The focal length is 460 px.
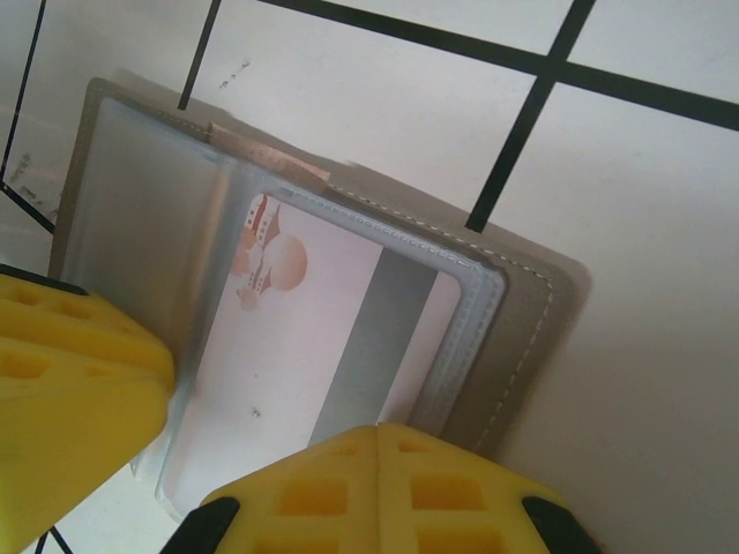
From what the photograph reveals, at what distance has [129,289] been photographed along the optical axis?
13.4 cm

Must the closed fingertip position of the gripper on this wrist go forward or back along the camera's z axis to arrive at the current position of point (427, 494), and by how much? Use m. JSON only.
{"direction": "back", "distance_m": 0.022}

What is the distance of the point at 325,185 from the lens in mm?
107

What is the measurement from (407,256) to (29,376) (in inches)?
3.22

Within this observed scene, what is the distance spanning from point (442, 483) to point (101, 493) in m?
0.139

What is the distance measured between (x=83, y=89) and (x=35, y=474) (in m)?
0.139

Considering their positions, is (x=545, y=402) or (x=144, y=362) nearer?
(x=545, y=402)

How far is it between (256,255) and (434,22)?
65 mm

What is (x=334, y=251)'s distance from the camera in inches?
3.88

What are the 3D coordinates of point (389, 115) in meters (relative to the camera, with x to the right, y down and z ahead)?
(0.005, -0.038, 0.103)

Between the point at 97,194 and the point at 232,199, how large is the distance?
0.191 ft

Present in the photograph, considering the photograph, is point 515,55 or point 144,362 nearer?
point 515,55

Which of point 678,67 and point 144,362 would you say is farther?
point 144,362

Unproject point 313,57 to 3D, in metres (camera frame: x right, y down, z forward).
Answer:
(-0.014, -0.056, 0.114)

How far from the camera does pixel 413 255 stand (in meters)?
0.091

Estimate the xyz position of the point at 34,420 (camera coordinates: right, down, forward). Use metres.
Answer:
(-0.061, 0.025, 0.082)

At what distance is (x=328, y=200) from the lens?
0.100m

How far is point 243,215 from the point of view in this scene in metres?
0.111

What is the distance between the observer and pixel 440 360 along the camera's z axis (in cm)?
9.0

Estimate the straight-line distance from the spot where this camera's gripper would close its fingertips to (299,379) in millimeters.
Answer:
24

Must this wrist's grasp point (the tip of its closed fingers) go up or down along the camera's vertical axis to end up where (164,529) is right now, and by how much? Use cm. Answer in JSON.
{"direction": "down", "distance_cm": 4.1}

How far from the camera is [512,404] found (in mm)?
89

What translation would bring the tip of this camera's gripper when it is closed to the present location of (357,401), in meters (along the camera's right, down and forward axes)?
(-0.005, -0.009, 0.003)

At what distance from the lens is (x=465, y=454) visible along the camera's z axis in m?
0.076

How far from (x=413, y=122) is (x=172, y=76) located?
0.282 feet
